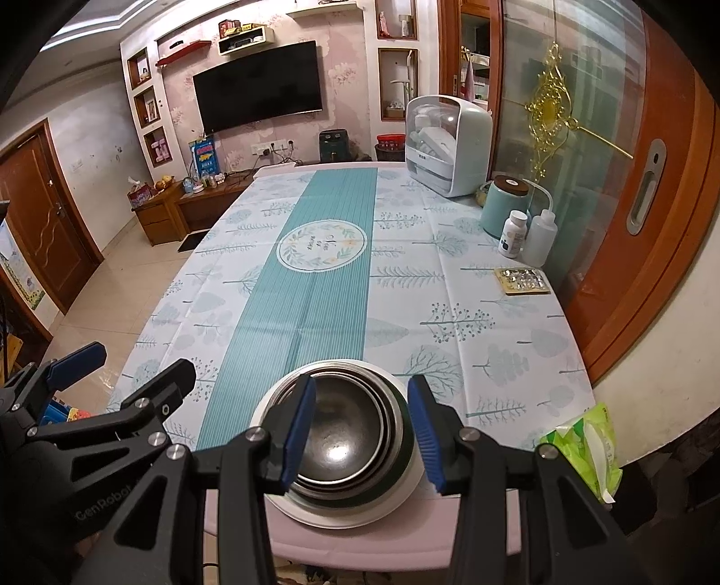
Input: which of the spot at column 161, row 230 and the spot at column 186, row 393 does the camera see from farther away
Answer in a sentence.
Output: The spot at column 161, row 230 sits farther back.
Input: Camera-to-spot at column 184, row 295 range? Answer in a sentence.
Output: It's roughly 52.9 centimetres from the lens.
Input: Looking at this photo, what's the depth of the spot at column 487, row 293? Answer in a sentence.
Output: The spot at column 487, row 293 sits about 48.1 centimetres away.
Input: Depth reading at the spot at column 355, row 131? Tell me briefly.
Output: Roughly 187.5 centimetres from the viewpoint.
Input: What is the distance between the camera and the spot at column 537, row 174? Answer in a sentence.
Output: It's roughly 53.1 centimetres from the lens.
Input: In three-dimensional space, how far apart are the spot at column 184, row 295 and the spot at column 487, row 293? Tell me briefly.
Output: 63.9 centimetres
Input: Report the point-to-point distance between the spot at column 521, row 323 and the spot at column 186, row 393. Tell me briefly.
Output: Around 48.8 centimetres.
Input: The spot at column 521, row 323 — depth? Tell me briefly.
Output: About 43.0 centimetres from the camera.
